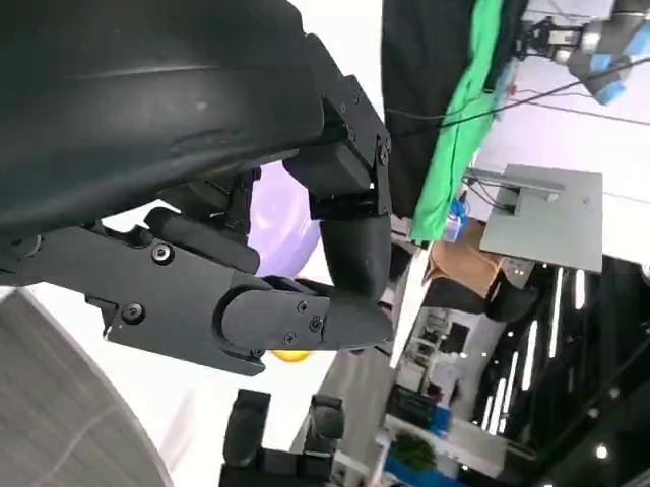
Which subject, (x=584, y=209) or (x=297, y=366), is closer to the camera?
(x=297, y=366)

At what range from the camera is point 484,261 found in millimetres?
1307

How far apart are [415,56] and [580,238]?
34.01 inches

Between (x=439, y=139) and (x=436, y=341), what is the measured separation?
5.026 m

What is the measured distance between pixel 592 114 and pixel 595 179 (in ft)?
1.900

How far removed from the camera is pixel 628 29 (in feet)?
3.037

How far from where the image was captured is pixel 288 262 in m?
0.443

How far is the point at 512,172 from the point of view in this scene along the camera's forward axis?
4.963ft

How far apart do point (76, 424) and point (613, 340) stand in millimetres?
4049

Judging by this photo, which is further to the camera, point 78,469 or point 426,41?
point 78,469

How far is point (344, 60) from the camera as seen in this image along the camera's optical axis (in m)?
0.461

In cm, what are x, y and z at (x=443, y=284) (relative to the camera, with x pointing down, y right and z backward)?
(18.2, 51.7, -183.4)

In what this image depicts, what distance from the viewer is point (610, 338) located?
356.7 centimetres

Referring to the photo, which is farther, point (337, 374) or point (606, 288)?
point (606, 288)

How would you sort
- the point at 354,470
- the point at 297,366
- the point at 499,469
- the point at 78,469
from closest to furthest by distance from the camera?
the point at 297,366 < the point at 78,469 < the point at 354,470 < the point at 499,469

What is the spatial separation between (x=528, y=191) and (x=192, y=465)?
54.88 inches

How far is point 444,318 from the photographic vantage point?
5.493m

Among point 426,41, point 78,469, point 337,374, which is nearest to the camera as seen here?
point 426,41

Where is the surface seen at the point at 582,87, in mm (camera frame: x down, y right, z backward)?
(-710, 1132, -1776)

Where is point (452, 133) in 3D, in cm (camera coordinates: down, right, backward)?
(-23.2, 25.3, -82.6)

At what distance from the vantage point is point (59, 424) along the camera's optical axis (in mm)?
1144

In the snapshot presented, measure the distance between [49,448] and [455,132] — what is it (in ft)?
4.527

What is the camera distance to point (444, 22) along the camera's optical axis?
0.700m
